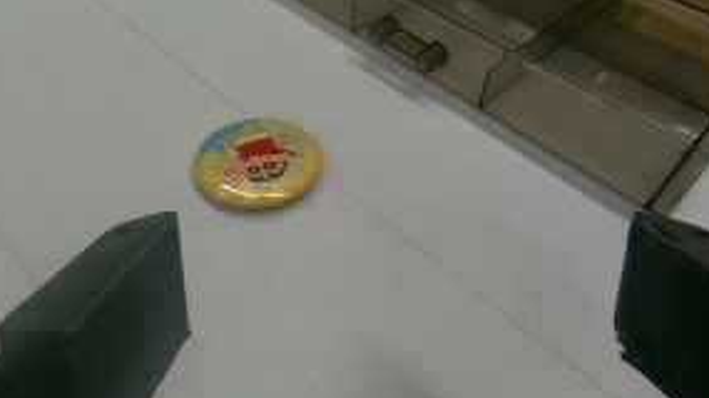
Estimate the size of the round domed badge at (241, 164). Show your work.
Physical span ≈ 4.3 cm
Endpoints: (195, 164), (322, 164)
Apparent span = 322 - 195 = 127 px
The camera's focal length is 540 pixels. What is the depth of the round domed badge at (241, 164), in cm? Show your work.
Depth = focal length · physical span / apparent span = 540 · 4.3 / 127 = 18.3 cm
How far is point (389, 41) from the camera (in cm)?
22.1
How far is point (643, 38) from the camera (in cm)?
23.0
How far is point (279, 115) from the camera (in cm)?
21.1
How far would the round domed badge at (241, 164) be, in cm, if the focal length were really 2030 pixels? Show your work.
Depth = focal length · physical span / apparent span = 2030 · 4.3 / 127 = 68.7 cm
